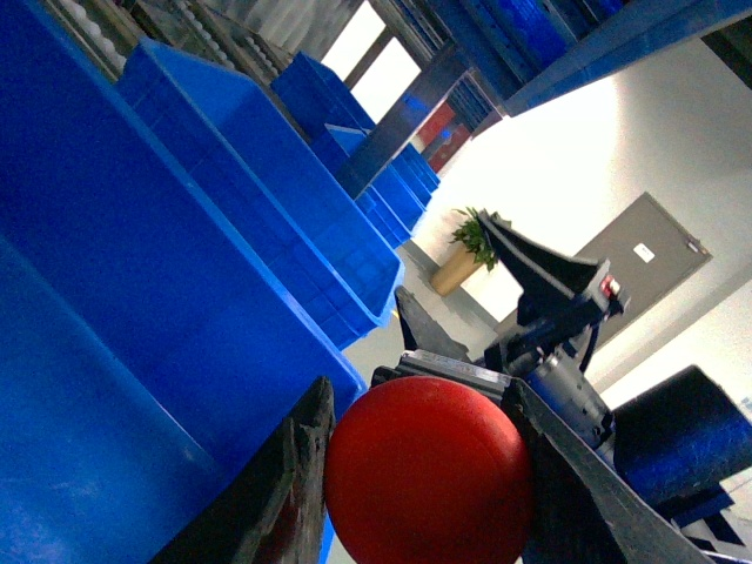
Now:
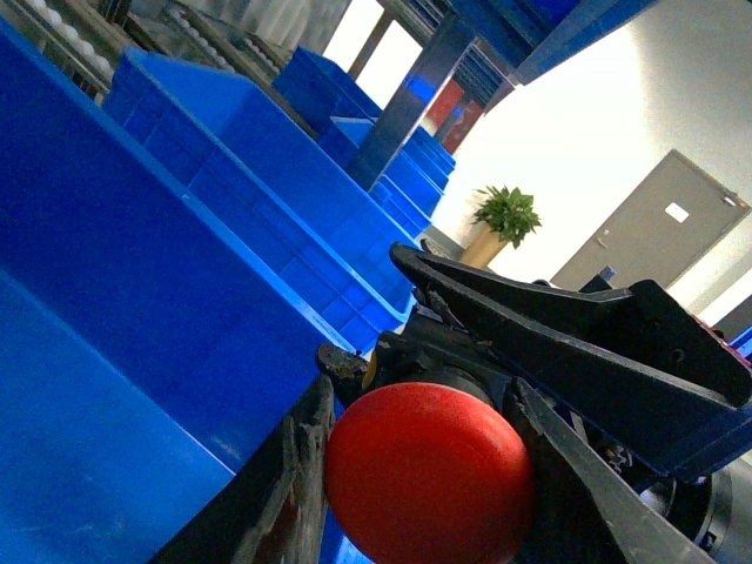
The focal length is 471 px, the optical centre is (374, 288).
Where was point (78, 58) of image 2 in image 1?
[84, 37]
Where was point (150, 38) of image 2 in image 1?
[156, 25]
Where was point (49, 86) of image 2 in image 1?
[73, 67]
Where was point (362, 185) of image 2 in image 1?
[349, 192]
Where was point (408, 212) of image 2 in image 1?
[390, 223]
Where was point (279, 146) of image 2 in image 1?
[274, 146]
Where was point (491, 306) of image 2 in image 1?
moved
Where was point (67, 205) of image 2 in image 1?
[75, 179]
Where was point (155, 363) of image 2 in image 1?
[141, 338]
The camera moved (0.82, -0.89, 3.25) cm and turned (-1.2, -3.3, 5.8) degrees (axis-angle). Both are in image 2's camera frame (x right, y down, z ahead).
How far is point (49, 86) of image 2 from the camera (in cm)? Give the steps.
Match in image 1: (73, 67)
Lens distortion: small
Corrected for the turn = (73, 67) rotated by (1.2, 3.3, -5.8) degrees = (87, 92)
Shift in x = 87 - 49 = 38 px
Pixels from centre = 87 - 374 = -287 px
Depth = (focal length * move right - pixels from centre * move ahead) / shift = (471 * 0.82 - (-287) * 3.25) / 38 = (386.22 - (-932.75)) / 38 = 1318.97 / 38 = 34.7 cm
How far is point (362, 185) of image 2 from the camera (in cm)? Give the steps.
Match in image 1: (349, 192)
Lens distortion: small
Corrected for the turn = (349, 192) rotated by (1.2, 3.3, -5.8) degrees = (366, 184)
Shift in x = 366 - 362 = 4 px, too small to triangulate
Estimated depth ~ 94.3 cm
